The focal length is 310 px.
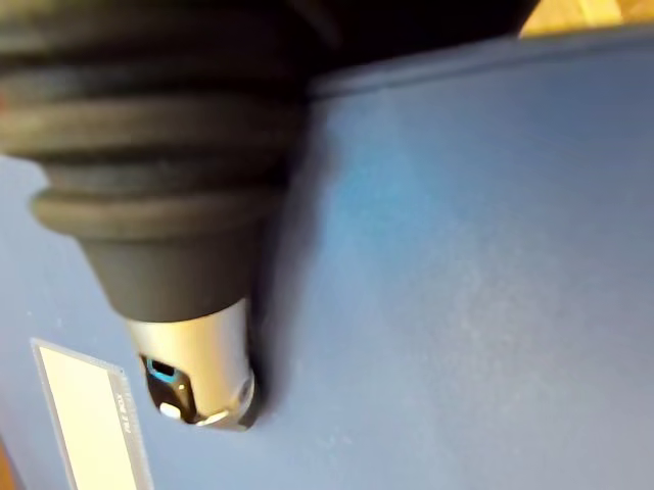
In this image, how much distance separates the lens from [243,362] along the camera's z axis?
0.520ft

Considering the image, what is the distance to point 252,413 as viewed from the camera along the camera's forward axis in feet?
0.589
